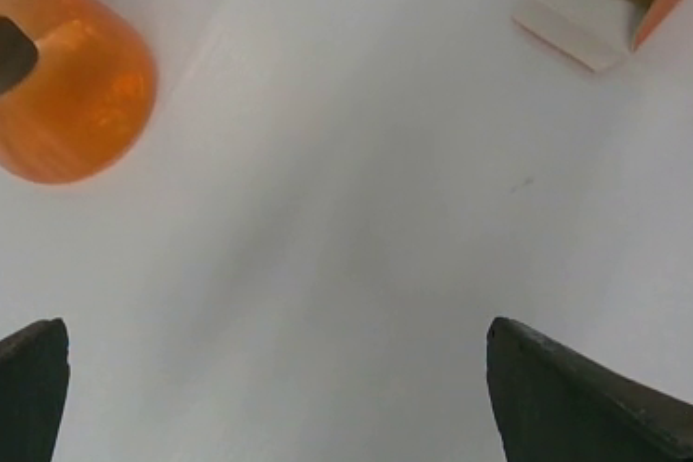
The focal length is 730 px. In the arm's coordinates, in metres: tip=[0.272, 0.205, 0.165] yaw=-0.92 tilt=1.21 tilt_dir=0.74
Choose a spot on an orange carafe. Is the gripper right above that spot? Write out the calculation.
Orange carafe: pixel (30, 62)
Going straight down, the gripper lands at: (369, 406)
Error right in the picture: about -0.109 m
Error up in the picture: about 0.121 m
Picture right, in the arm's axes = (cos(yaw), sin(yaw)) = (cos(-0.92), sin(-0.92)) = (0.606, -0.796)
Picture up, in the arm's axes = (-sin(yaw), cos(yaw)) = (0.796, 0.606)
Move = error right * picture right + error up * picture up = -0.109 * (0.606, -0.796) + 0.121 * (0.796, 0.606) = (0.030, 0.160) m
New position = tip + move = (0.272, 0.205) + (0.030, 0.160) = (0.302, 0.365) m
Distance to move = sqrt(0.030^2 + 0.160^2) = 0.163 m
Lined up (within 0.02 m)? 0.163 >= 0.02, so no
